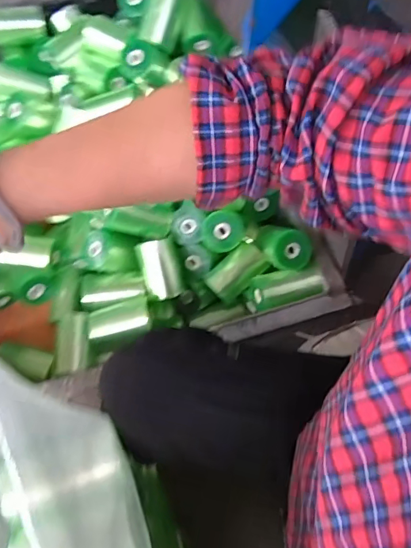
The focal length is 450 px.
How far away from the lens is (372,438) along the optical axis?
0.758 ft

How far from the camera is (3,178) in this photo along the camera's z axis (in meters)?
0.230

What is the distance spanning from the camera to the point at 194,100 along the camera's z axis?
26.1 centimetres

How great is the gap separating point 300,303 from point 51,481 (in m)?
0.451

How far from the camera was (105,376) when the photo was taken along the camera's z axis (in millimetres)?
433

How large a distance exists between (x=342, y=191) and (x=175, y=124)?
0.351 feet

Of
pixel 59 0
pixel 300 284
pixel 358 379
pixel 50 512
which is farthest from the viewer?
pixel 59 0

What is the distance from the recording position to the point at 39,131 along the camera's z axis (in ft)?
2.770

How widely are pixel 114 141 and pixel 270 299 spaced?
0.548 metres

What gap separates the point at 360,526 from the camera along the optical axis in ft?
0.742

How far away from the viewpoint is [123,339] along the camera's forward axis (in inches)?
30.82

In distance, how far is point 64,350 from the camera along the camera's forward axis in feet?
2.528

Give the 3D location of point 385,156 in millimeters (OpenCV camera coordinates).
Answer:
(97, -64, 237)

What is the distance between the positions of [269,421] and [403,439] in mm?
205

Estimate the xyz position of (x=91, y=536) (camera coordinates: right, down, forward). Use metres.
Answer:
(-0.099, 0.229, 0.401)

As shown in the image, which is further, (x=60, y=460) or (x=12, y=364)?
(x=12, y=364)

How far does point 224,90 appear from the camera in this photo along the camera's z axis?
10.52 inches

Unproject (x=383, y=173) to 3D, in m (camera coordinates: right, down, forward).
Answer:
(0.098, -0.055, 0.241)

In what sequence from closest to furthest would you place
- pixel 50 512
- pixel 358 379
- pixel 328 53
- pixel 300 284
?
pixel 358 379 < pixel 328 53 < pixel 50 512 < pixel 300 284

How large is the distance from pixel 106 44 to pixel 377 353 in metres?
0.827

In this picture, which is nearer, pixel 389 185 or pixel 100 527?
pixel 389 185

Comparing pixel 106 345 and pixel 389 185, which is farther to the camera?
pixel 106 345

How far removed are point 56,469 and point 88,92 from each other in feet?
2.328
